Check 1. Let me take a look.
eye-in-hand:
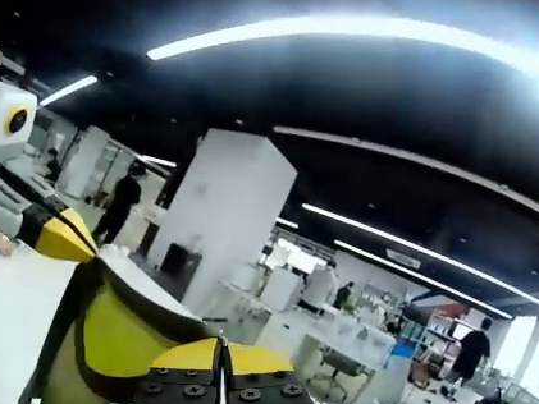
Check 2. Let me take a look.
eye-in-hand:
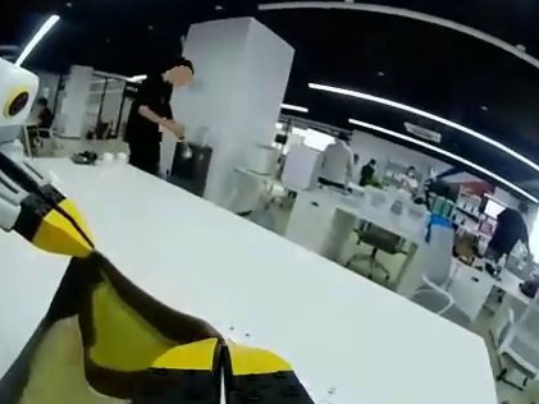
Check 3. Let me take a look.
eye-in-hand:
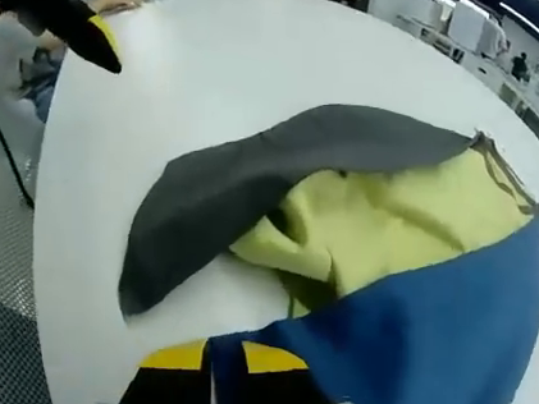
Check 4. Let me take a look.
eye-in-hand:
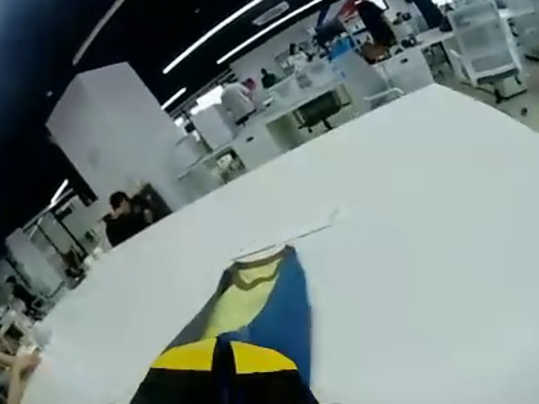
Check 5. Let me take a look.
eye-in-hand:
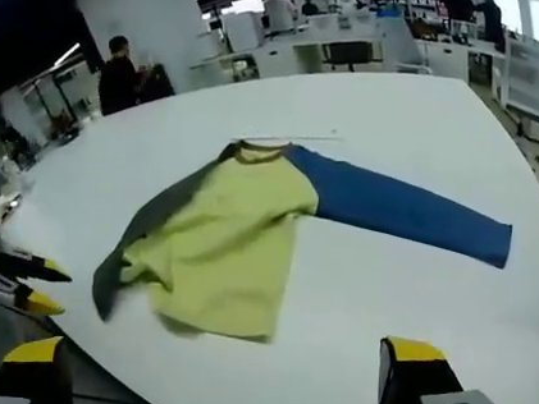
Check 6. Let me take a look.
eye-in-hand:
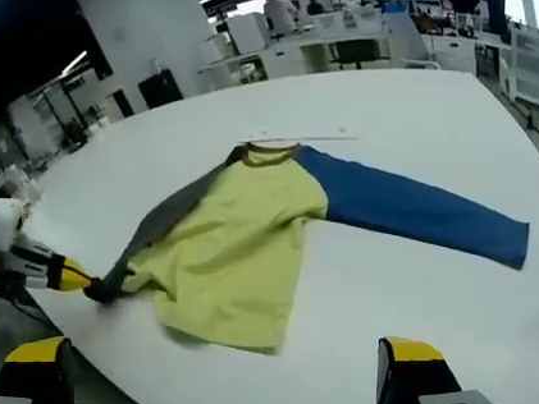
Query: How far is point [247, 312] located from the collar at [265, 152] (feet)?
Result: 1.2 ft
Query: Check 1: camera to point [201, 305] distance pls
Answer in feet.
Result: 9.9 ft
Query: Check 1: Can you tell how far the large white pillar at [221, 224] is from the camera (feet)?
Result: 10.5 ft
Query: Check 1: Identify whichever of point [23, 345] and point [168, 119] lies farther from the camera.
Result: point [168, 119]
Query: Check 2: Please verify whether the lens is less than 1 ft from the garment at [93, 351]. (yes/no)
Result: yes
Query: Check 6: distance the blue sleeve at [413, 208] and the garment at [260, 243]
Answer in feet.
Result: 0.7 ft
